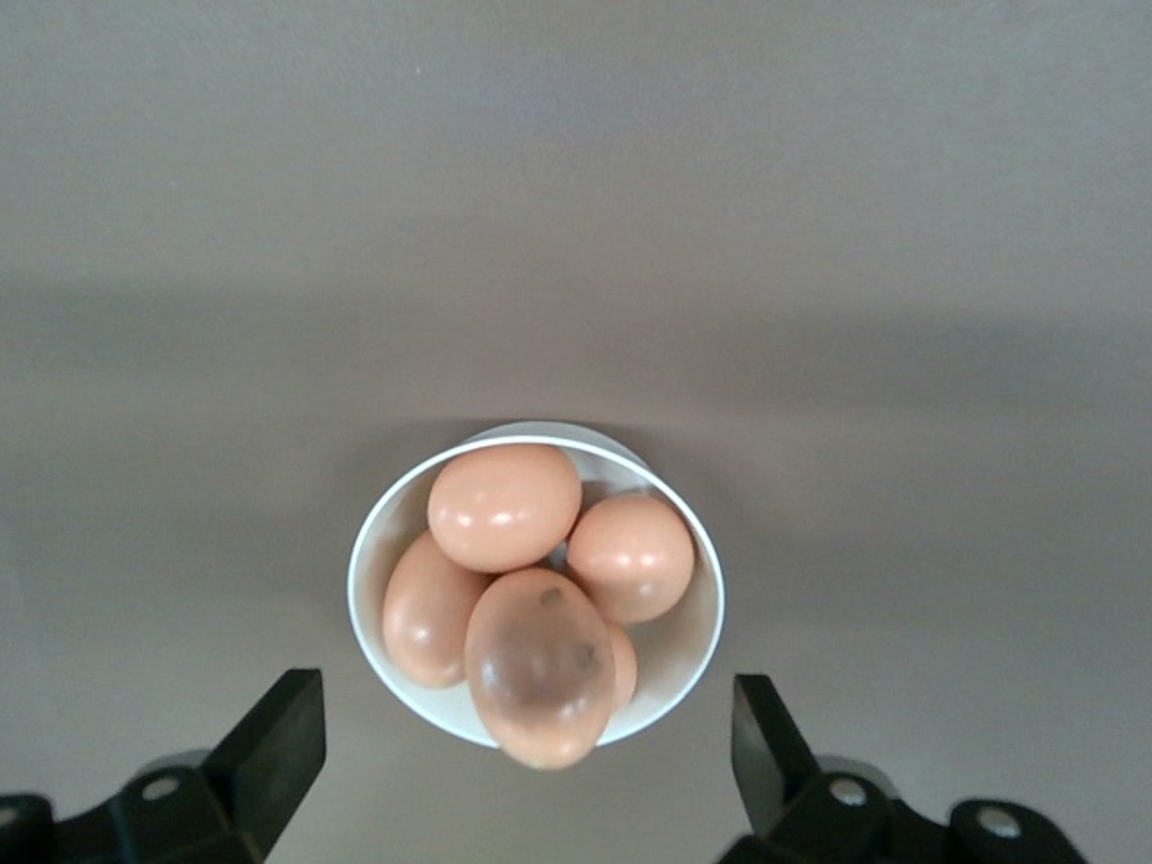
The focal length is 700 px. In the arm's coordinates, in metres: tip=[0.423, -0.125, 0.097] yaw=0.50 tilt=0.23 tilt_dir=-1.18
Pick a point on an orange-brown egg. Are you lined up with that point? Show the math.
Orange-brown egg: at (501, 503)
Going straight down, the gripper lands at: (543, 606)
Gap right in the image ≈ -0.013 m
Gap up in the image ≈ 0.024 m
Image right, in the arm's axes = (cos(yaw), sin(yaw)) = (cos(0.50), sin(0.50)) = (0.878, 0.479)
Image up, in the arm's axes = (-sin(yaw), cos(yaw)) = (-0.479, 0.878)
Move = gap right × image right + gap up × image up = -0.013 × (0.878, 0.479) + 0.024 × (-0.479, 0.878) = (-0.023, 0.015) m
Goal = tip + move = (0.423, -0.125) + (-0.023, 0.015) = (0.400, -0.110) m
Length of the move = √((-0.023)² + 0.015²) = 0.027 m
Lined up (within 0.02 m)? 0.027 ≥ 0.02, so no
